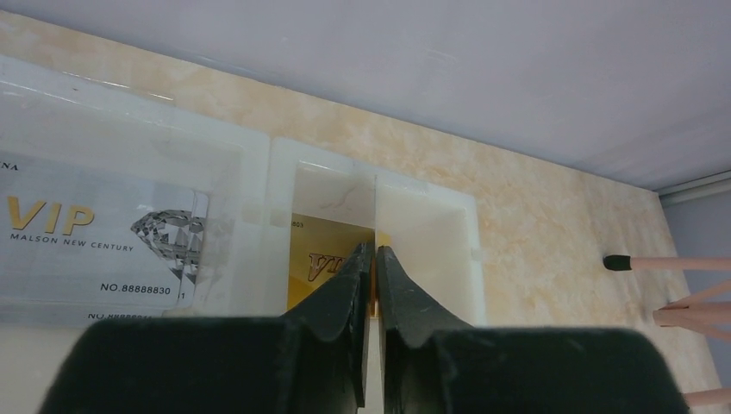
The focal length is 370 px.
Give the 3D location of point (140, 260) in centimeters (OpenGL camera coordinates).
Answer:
(-9.7, -2.2, -15.6)

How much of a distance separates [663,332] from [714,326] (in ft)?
0.239

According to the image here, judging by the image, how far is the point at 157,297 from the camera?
15.6cm

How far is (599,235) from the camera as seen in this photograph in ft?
1.528

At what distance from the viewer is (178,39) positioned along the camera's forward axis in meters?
0.209

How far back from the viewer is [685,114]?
15.30 inches

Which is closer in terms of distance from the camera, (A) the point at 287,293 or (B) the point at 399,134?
(A) the point at 287,293

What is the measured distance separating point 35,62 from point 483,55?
0.254 m

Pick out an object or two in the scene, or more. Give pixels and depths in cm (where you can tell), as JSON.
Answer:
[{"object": "silver card", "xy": [96, 234], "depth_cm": 14.8}, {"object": "white tray", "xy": [431, 191], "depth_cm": 20.0}, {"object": "gold card", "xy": [318, 262]}]

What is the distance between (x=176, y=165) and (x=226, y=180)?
22 millimetres

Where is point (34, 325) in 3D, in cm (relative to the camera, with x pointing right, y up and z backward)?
(-13.5, -4.7, -14.8)

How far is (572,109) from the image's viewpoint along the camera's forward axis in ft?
1.139

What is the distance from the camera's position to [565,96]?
323 mm

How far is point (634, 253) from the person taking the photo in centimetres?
51.3

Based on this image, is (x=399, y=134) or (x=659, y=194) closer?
(x=399, y=134)

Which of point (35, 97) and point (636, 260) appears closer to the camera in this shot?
point (35, 97)

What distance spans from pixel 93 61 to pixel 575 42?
0.296m

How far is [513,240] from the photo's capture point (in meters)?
0.357
